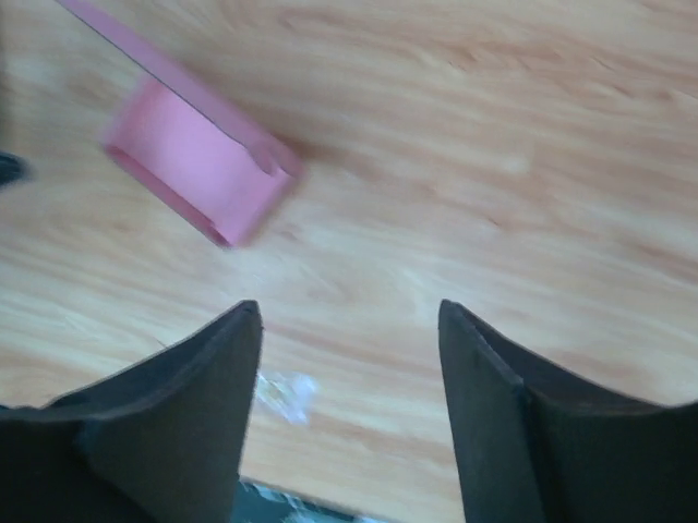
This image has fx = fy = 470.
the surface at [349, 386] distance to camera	35.8 cm
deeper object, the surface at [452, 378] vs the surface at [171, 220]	the surface at [171, 220]
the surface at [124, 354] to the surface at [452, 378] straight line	32.8 cm
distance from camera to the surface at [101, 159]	36.7 cm
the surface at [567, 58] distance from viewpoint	33.1 cm
